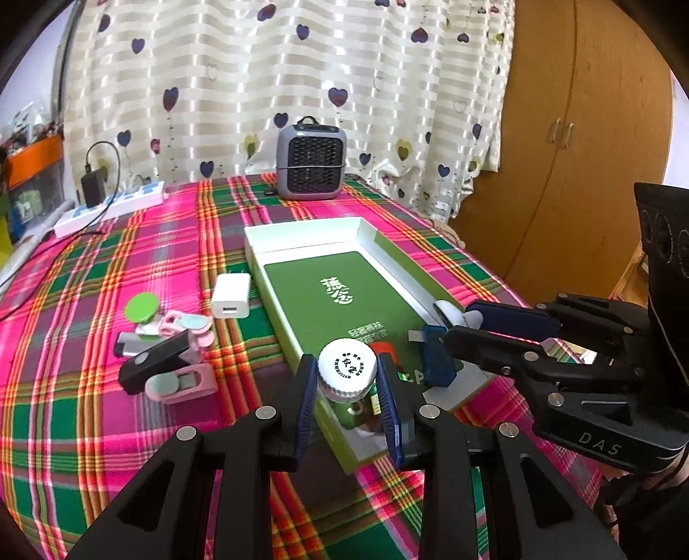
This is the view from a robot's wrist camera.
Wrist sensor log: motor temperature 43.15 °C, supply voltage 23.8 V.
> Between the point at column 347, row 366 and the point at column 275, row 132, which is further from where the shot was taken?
the point at column 275, row 132
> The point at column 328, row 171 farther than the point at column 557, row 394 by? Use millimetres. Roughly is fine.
342 mm
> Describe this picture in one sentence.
Robot grippers reach over a table with a colourful plaid cloth, where one holds a round white object above an open green and white box.
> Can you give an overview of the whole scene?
A table covered in a bright plaid cloth holds an open green and white box, a white charger-like block, a cluster of small pink, black and green items, and a grey box-shaped device with a dark grille. Black gripper fingers in the foreground hold a round white object, and another black gripper reaches in from the right. Behind the table are a pale curtain and a wooden cupboard.
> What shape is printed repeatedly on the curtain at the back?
Hearts
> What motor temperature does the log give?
43.15 °C
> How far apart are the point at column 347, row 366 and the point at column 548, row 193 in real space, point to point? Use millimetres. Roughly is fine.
971 mm
